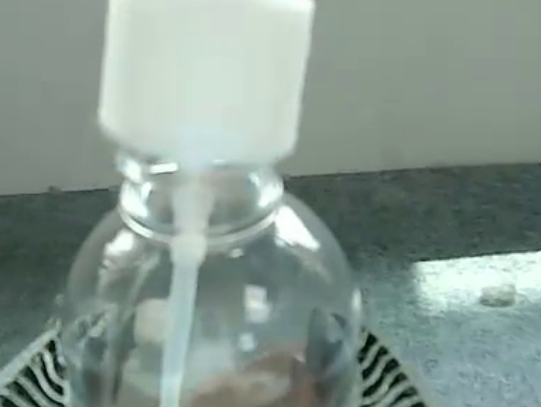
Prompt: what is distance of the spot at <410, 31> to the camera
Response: The spot at <410, 31> sits about 399 mm away.

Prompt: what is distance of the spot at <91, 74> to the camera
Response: The spot at <91, 74> sits about 372 mm away.

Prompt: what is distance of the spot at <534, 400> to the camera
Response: The spot at <534, 400> sits about 307 mm away.

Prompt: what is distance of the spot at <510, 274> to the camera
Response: The spot at <510, 274> sits about 378 mm away.

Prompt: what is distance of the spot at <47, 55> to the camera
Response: The spot at <47, 55> sits about 360 mm away.

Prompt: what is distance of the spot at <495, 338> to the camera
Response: The spot at <495, 338> sits about 337 mm away.

